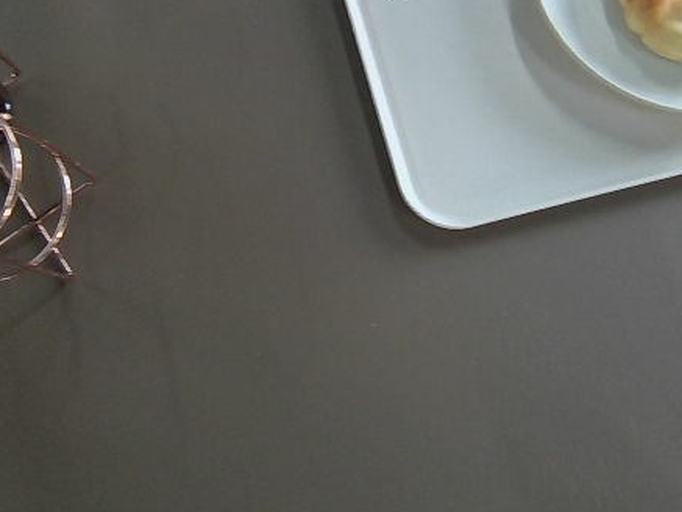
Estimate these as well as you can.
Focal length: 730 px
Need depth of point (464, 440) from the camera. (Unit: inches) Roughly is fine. approx. 16 inches
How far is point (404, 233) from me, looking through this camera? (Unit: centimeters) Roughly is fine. approx. 44 centimeters
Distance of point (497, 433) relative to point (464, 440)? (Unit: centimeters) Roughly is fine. approx. 2 centimeters
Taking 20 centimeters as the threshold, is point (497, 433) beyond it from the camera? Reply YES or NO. YES
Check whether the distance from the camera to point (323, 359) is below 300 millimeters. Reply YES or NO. NO
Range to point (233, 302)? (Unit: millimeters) approx. 433 millimeters
